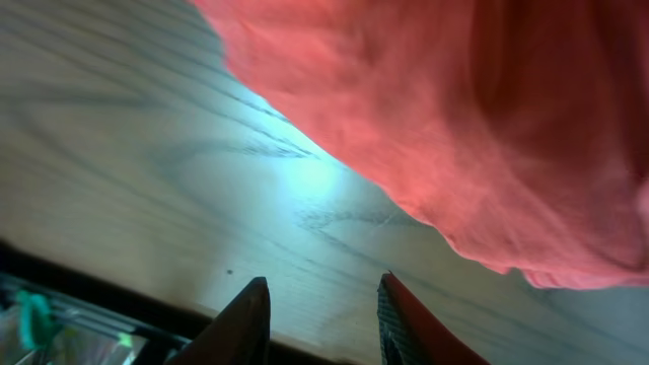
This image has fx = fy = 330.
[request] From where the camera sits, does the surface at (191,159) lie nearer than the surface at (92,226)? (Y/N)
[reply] Y
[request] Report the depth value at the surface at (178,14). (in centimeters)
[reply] 14.3
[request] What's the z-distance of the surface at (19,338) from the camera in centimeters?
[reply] 29.5
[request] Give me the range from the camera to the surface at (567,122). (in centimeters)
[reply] 12.8
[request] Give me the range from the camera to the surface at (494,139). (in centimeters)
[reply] 13.5
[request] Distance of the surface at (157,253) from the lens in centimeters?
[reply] 24.8
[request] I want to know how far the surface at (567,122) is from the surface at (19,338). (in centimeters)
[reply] 43.7
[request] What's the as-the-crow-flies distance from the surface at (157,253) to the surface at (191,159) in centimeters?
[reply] 10.3
